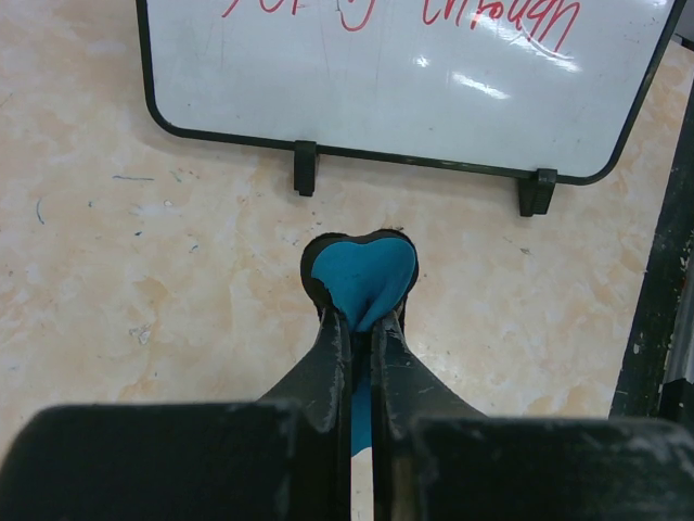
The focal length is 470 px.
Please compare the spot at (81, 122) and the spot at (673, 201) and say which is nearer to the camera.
the spot at (81, 122)

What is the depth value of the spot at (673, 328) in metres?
roughly 0.322 m

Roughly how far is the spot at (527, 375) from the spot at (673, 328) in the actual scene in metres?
roughly 0.129 m

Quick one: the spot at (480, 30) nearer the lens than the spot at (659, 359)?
yes

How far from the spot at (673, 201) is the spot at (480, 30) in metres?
roughly 0.238 m

